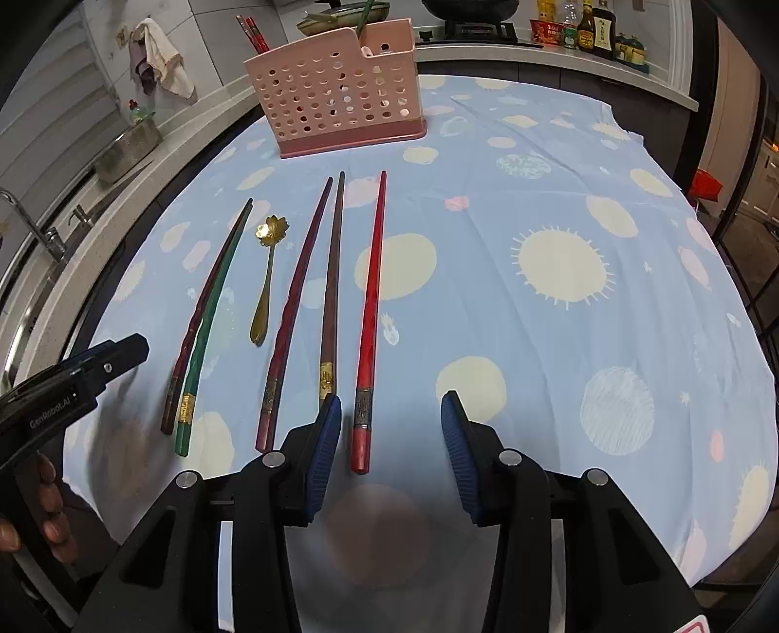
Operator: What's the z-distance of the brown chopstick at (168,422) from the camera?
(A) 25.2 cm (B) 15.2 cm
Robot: (B)
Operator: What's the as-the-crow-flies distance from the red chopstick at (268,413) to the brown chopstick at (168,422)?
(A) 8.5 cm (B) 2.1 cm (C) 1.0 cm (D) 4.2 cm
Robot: (A)
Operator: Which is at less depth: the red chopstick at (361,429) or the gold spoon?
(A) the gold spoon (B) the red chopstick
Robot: (B)
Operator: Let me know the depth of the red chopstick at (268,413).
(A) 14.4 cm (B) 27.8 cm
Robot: (A)
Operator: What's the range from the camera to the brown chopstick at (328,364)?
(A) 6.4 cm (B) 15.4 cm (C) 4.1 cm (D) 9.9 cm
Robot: (B)
